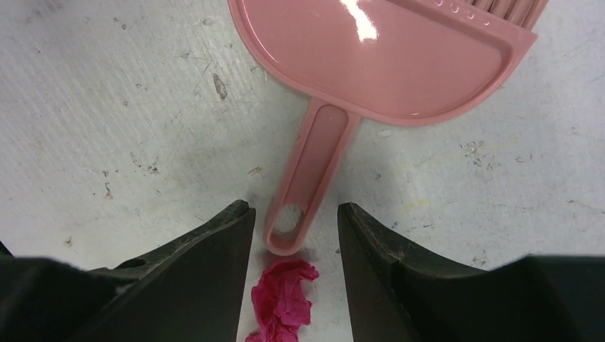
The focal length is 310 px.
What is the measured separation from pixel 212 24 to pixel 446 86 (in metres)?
0.102

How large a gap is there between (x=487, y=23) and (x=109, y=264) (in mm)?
221

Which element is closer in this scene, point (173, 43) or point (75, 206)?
point (173, 43)

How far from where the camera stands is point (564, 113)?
134 mm

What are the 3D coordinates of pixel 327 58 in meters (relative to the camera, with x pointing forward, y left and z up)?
(0.130, -0.011, 0.047)

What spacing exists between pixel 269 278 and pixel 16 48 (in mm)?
157

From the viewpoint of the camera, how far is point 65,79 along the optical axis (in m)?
0.139

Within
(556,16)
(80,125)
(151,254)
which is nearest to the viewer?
(151,254)

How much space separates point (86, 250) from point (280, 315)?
115 mm

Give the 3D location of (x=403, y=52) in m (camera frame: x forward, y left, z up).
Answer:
(0.128, -0.043, 0.049)

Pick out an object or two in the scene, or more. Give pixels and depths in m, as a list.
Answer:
- magenta scrap (282, 300): 0.158 m

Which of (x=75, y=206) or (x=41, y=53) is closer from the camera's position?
(x=41, y=53)

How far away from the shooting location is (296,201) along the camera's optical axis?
153 millimetres

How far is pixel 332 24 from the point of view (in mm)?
126

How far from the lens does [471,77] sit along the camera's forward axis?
0.427 ft

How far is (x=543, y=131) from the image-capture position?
0.138 meters

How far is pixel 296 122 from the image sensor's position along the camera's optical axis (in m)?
0.141

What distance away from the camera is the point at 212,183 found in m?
0.154
